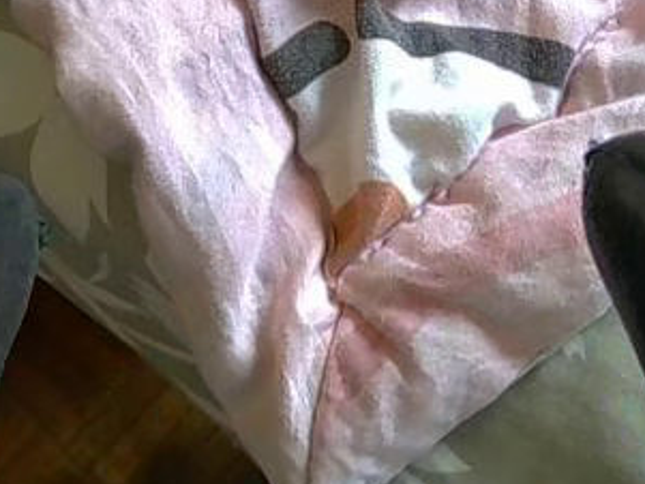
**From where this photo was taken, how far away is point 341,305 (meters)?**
0.19

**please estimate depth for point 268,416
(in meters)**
0.20

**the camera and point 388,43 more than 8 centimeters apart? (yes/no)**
Yes.

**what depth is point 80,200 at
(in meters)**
0.25

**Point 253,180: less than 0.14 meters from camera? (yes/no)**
No.

